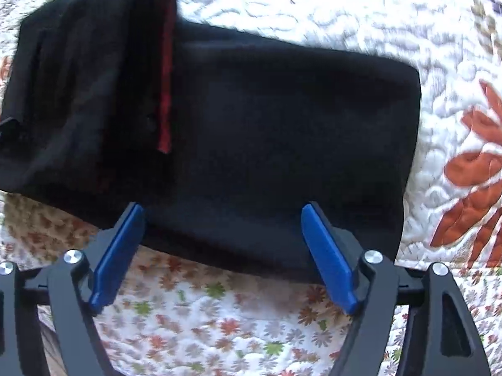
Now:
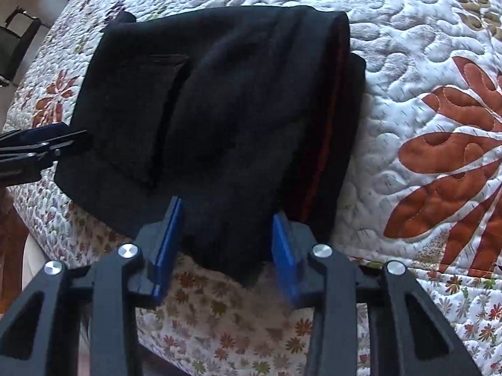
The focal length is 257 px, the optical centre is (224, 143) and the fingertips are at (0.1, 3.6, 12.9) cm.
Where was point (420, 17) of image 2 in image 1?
[451, 36]
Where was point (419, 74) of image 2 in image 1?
[456, 93]
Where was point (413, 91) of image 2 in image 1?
[452, 110]
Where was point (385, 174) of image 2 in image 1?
[434, 190]
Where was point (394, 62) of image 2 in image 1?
[436, 78]
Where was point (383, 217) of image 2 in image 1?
[431, 229]
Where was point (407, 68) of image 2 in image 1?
[446, 85]
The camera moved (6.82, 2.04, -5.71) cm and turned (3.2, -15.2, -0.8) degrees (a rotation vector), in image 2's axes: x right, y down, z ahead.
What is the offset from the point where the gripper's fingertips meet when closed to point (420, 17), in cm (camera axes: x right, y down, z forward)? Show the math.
Same point in image 1: (451, 36)
Lens distortion: too large to triangulate
Depth by eye ~ 14.8 cm
Right of the camera ~ 16.4 cm
Down from the camera ~ -10.6 cm
Offset = (right, down, depth) - fingertips = (16.4, -10.6, 14.8) - (0.1, 3.6, 12.9) = (16.3, -14.2, 1.9) cm
Between the fingers? no
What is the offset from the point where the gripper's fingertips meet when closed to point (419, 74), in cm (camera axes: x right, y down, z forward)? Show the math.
Same point in image 1: (456, 93)
Lens distortion: too large to triangulate
Depth by eye ~ 14.1 cm
Right of the camera ~ 14.1 cm
Down from the camera ~ -5.0 cm
Offset = (right, down, depth) - fingertips = (14.1, -5.0, 14.1) - (0.1, 3.6, 12.9) = (14.0, -8.6, 1.2) cm
Between the fingers? no
